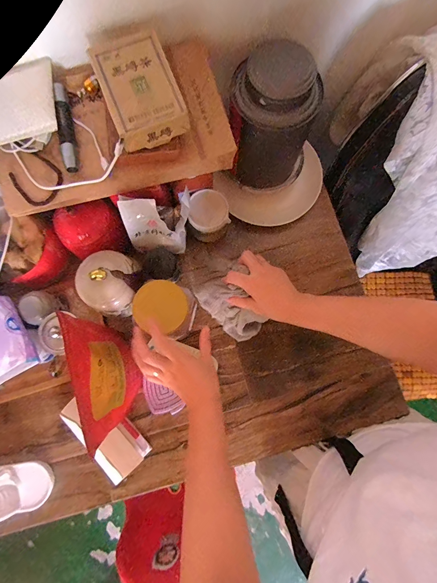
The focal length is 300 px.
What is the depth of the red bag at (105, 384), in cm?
45.5
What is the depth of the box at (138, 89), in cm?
42.4
